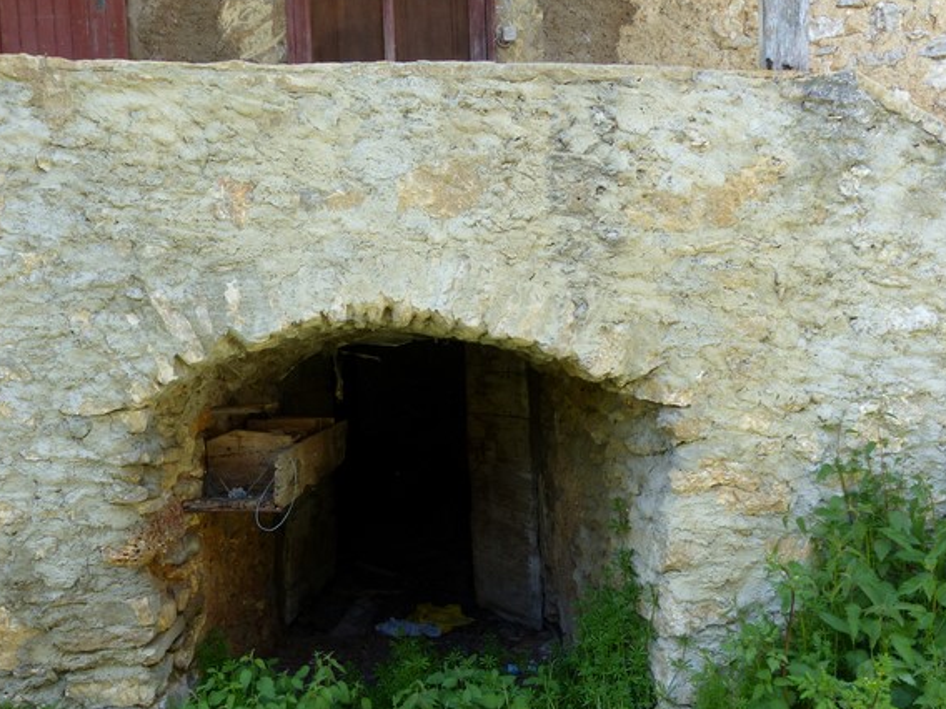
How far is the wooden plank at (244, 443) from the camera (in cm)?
360.7
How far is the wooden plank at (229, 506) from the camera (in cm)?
334.2
